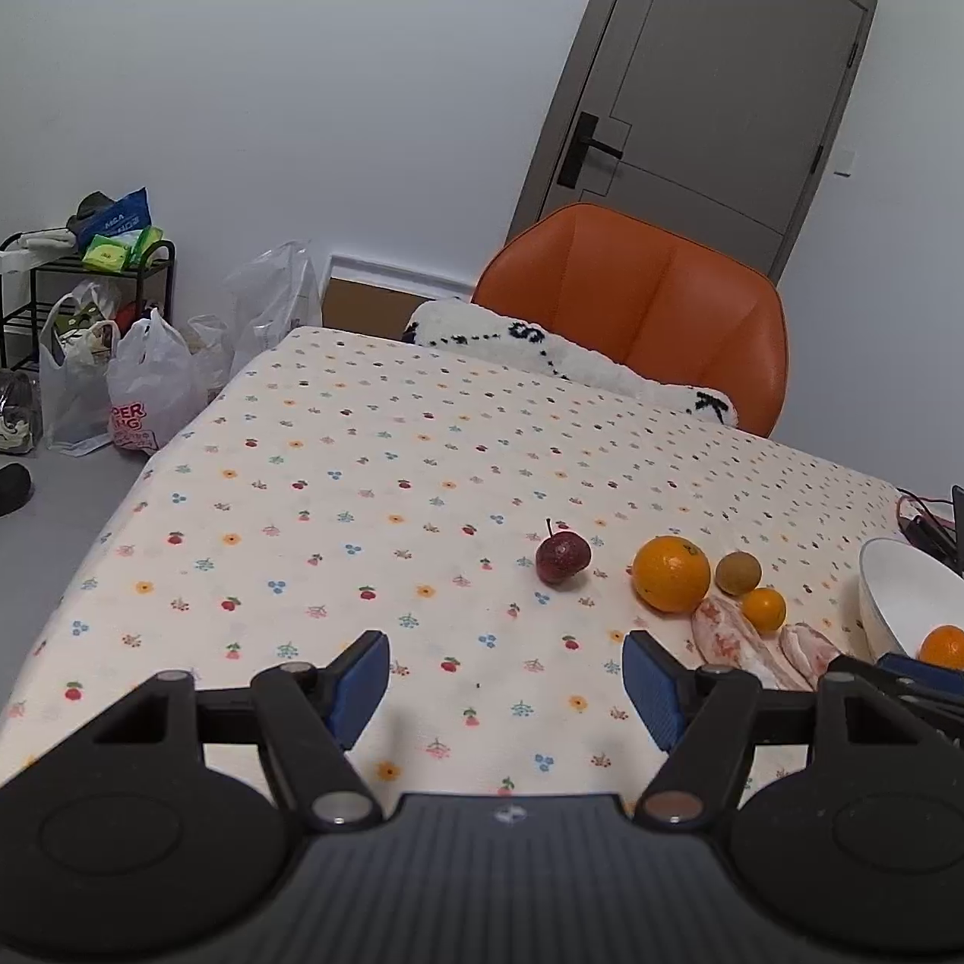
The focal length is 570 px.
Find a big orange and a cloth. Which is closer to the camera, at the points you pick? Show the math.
Big orange: at (672, 574), depth ≈ 26.4 cm
Cloth: at (448, 323), depth ≈ 75.0 cm
Compare the depths: 26.4 < 75.0
Closer: big orange
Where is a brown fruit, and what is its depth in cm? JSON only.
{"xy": [740, 570], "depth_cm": 29.8}
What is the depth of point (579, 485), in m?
0.357
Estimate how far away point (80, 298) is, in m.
1.213
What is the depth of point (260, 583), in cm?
21.4
